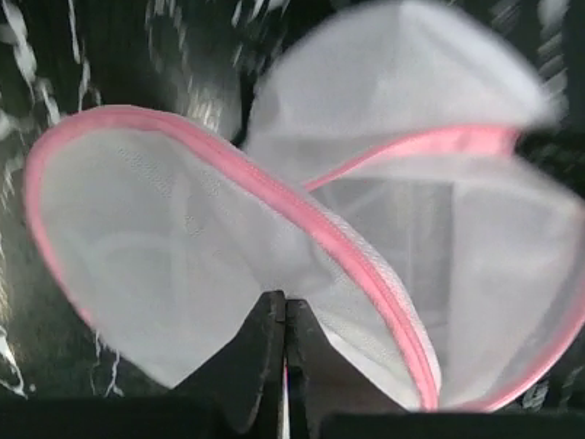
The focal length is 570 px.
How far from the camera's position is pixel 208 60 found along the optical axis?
0.29 metres

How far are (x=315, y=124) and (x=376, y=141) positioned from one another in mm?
27

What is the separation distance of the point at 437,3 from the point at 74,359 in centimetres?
28.6

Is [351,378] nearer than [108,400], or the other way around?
[108,400]

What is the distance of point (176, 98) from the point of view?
0.29 metres

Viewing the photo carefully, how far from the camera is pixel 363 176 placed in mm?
231

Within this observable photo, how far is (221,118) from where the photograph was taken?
30.4 centimetres

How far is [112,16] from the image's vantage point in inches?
10.86

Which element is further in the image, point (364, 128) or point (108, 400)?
point (364, 128)

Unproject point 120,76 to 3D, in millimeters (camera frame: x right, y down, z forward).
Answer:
(-86, -71, 284)

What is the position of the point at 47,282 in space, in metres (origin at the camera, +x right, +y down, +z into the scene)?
(-0.129, 0.033, 0.298)

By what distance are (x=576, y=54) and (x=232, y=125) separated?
0.23 metres

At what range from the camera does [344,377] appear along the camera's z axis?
0.297ft

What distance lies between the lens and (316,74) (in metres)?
0.24

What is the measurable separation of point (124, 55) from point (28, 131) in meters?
0.06

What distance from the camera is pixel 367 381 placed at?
8.9cm

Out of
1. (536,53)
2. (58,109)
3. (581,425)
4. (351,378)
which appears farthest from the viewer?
(536,53)

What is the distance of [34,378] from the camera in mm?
309

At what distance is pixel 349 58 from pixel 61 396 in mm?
240

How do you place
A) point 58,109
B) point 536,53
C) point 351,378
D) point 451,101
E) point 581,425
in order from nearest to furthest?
point 581,425 → point 351,378 → point 451,101 → point 58,109 → point 536,53

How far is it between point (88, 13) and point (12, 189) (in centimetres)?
9.4

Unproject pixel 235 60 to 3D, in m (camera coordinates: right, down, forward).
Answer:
(-0.030, -0.083, 0.298)

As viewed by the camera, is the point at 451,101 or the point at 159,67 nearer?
the point at 451,101
